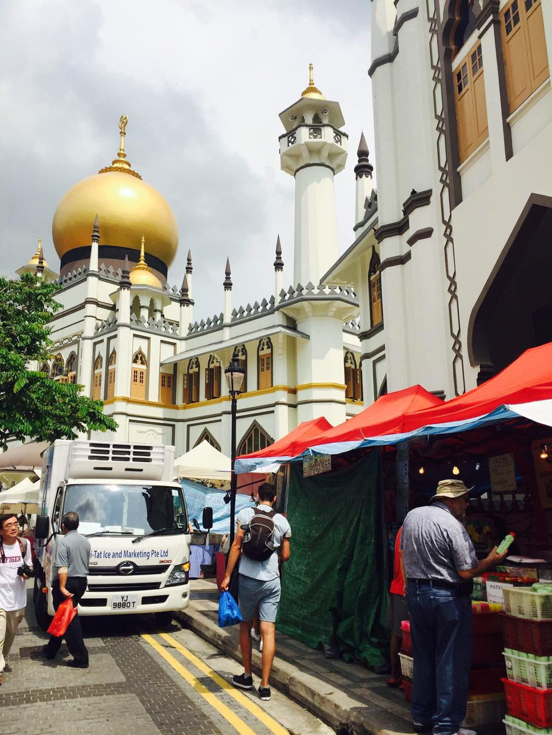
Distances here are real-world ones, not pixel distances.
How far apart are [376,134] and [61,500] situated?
9.32m

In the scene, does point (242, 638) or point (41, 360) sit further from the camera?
point (41, 360)

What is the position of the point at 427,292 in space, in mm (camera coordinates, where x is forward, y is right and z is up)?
(10383, 2569, 1282)

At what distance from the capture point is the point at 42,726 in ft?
15.8

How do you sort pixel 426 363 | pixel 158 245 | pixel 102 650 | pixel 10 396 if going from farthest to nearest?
pixel 158 245 → pixel 10 396 → pixel 426 363 → pixel 102 650

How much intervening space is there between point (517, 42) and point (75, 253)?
33182 mm

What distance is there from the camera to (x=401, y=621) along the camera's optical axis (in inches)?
231

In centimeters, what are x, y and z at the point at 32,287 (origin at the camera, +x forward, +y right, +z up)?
(1788, -712, 235)

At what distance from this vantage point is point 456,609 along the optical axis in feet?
14.0

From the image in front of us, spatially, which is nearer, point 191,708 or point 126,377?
point 191,708

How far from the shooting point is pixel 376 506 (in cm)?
664

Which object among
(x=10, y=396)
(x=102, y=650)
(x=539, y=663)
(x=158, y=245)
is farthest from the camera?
(x=158, y=245)

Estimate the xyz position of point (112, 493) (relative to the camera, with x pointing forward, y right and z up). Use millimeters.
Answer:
(8922, -2381, -1841)

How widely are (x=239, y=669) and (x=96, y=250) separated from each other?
3003 cm

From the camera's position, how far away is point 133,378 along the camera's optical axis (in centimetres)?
3019

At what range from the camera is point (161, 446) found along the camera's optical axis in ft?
32.3

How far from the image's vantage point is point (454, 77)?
10.6 meters

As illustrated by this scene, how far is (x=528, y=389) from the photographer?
14.9 ft

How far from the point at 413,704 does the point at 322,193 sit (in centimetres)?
2671

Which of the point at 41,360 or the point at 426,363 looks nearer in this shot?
the point at 426,363

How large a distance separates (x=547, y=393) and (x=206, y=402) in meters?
25.8

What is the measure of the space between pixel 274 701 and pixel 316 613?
5.91 feet

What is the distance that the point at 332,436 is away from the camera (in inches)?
297
